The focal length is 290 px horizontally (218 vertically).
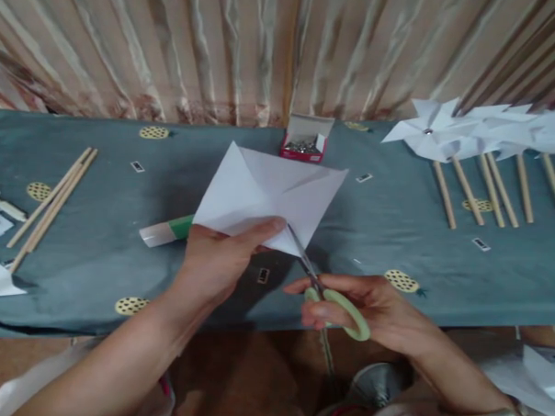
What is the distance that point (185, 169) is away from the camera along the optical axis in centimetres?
39.1

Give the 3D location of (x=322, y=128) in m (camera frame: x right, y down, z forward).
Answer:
(0.054, -0.130, 0.408)

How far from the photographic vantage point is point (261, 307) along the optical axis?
0.949 ft

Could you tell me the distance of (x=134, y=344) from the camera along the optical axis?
17.5 centimetres

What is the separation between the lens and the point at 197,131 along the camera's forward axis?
425 millimetres

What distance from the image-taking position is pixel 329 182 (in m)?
0.259

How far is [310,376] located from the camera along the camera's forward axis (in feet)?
1.988

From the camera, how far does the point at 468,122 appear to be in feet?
1.509

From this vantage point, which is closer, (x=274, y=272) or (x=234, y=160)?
(x=234, y=160)

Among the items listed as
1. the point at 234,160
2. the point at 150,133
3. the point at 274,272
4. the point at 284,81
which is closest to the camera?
the point at 234,160

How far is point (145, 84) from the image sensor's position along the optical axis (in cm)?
73.3

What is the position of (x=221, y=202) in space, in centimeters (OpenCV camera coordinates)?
(-4.7, -0.6, 24.4)

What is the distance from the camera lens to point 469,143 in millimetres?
455

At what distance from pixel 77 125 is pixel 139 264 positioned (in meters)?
0.289

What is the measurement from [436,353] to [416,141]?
1.168 feet

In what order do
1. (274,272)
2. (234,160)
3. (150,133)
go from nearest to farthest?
1. (234,160)
2. (274,272)
3. (150,133)

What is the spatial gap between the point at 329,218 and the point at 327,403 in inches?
23.56

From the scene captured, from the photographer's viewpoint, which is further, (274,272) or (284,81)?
(284,81)

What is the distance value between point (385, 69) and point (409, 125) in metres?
0.343

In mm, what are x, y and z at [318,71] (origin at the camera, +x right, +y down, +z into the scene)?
(77, -361, 687)

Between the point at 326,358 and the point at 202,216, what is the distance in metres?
0.631

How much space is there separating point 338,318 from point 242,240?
10.5 centimetres
